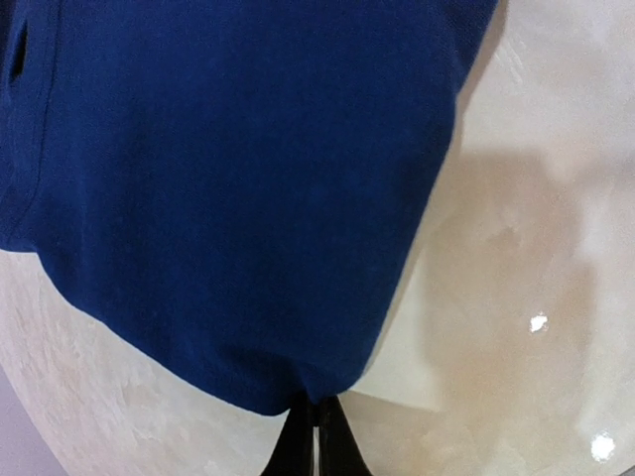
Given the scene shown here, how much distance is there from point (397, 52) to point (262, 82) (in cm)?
3.4

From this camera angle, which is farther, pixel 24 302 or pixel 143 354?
pixel 24 302

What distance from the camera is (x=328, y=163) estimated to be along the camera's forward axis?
0.077m

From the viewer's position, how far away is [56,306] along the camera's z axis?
15.4 cm

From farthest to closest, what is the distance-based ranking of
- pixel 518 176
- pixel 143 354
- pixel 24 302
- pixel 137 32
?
pixel 24 302
pixel 143 354
pixel 137 32
pixel 518 176

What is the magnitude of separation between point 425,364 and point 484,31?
0.086 meters

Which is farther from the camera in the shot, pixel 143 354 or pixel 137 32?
pixel 143 354

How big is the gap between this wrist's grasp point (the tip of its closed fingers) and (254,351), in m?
0.026

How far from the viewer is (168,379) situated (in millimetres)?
122

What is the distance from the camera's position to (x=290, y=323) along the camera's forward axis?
8.9 centimetres

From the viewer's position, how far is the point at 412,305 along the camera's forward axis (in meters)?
0.082

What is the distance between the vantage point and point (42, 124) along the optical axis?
4.72 inches

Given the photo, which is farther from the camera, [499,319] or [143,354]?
[143,354]

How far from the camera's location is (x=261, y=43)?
75 millimetres

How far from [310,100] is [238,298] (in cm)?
5.7

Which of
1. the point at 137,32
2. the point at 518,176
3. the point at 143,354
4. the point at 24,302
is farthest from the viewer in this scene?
the point at 24,302

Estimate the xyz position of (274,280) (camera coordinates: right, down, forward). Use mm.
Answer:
(-11, 12, 89)

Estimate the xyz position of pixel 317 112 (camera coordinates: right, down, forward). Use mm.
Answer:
(0, -28, 75)

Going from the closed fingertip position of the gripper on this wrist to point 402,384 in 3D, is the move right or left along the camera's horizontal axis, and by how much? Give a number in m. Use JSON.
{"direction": "right", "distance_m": 0.024}

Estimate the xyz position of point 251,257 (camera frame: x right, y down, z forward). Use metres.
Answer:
(-0.017, 0.007, 0.090)

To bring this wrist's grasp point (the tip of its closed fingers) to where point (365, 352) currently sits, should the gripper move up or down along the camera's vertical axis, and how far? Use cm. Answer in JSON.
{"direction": "up", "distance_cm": 2.1}

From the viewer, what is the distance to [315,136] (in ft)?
0.253

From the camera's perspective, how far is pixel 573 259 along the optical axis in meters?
0.065

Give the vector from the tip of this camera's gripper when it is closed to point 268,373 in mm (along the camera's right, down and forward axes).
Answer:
(-14, -11, 2)

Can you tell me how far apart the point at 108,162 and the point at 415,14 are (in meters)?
0.107

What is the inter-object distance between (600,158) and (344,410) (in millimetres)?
99

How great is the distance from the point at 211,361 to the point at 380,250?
0.066 meters
